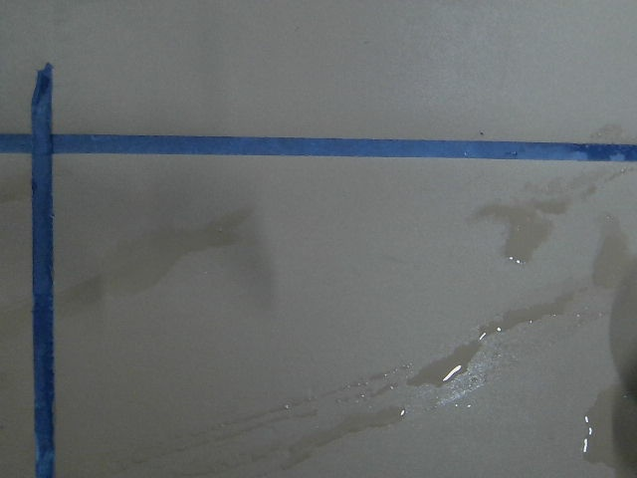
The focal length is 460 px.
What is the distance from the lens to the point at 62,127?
9.48 inches

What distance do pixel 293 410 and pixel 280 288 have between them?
0.07 m

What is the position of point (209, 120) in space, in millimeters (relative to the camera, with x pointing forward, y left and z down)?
(249, 59, -65)

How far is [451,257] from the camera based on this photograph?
265 mm

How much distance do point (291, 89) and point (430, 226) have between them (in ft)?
0.36

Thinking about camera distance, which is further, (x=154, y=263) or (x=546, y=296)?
(x=546, y=296)

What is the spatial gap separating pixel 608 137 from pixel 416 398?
192mm

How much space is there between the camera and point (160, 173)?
0.25m

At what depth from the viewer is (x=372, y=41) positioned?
0.850 feet

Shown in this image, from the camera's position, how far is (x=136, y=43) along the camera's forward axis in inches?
9.64

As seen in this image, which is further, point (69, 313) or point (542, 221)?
point (542, 221)

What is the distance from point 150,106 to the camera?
0.807 feet

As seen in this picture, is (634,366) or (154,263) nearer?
(154,263)

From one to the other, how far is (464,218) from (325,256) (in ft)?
0.27

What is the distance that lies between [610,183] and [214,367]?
254 mm

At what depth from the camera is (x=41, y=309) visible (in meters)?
0.24

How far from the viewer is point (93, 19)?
0.24 meters

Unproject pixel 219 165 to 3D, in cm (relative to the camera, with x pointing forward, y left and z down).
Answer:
(25.0, 5.4, -4.1)

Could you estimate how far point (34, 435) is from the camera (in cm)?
24.0

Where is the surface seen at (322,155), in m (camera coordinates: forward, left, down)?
(0.256, -0.002, -0.048)
